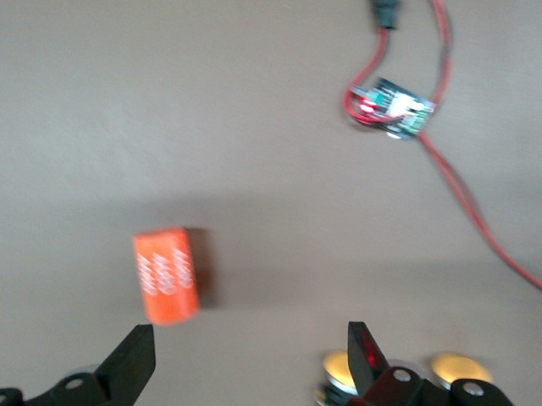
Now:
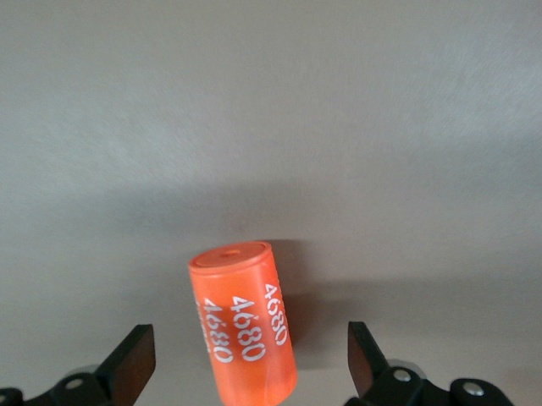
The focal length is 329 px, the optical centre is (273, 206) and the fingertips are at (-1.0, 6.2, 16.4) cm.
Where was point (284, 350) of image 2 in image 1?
[189, 292]
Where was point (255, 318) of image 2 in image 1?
[171, 270]
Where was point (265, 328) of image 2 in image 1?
[177, 277]
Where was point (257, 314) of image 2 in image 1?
[172, 268]
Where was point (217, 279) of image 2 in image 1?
[149, 245]
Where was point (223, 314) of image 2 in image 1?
[151, 266]
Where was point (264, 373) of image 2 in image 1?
[175, 303]
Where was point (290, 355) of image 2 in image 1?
[193, 296]
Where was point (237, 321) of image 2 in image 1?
[160, 271]
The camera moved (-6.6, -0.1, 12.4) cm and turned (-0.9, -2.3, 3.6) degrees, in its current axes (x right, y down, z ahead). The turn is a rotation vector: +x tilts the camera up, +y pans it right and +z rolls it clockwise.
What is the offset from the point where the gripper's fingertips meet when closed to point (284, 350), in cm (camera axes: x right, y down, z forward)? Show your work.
In image 1: (189, 292)
Lens distortion: small
With the camera's turn undone = (189, 292) rotated by (0.9, 2.3, -3.6) degrees = (209, 290)
Parallax in x = 209 - 284 = -75 px
Pixels from centre = 209 - 273 = -64 px
Depth = (focal length × move right - pixels from centre × move ahead) / parallax = (329 × (-6.6) - (-64) × 12.4) / (-75) = (-2171.4 - (-793.6)) / (-75) = -1377.8 / (-75) = 18.4 cm
Right of the camera = (x - centre x) × depth / focal length = (284 - 273) × 18.4 / 329 = 0.6 cm
Down from the camera = (y - centre y) × depth / focal length = (350 - 206) × 18.4 / 329 = 8.1 cm
From the fingertips = (right, down, depth) - fingertips = (0.6, 8.1, 18.4) - (-1.0, 6.2, 16.4) = (1.6, 1.9, 2.0) cm
Is that point where the fingertips would close? no
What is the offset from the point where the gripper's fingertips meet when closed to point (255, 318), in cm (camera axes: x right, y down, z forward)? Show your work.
In image 1: (171, 270)
Lens distortion: small
With the camera's turn undone = (171, 270) rotated by (0.9, 2.3, -3.6) degrees = (190, 270)
Parallax in x = 190 - 255 = -65 px
Pixels from centre = 190 - 273 = -83 px
Depth = (focal length × move right - pixels from centre × move ahead) / parallax = (329 × (-6.6) - (-83) × 12.4) / (-65) = (-2171.4 - (-1029.2)) / (-65) = -1142.2 / (-65) = 17.6 cm
Right of the camera = (x - centre x) × depth / focal length = (255 - 273) × 17.6 / 329 = -1.0 cm
Down from the camera = (y - centre y) × depth / focal length = (318 - 206) × 17.6 / 329 = 6.0 cm
From the fingertips = (right, down, depth) - fingertips = (-1.0, 6.0, 17.6) - (-1.0, 6.2, 16.4) = (0.0, -0.2, 1.2) cm
Is that point where the fingertips would close? maybe
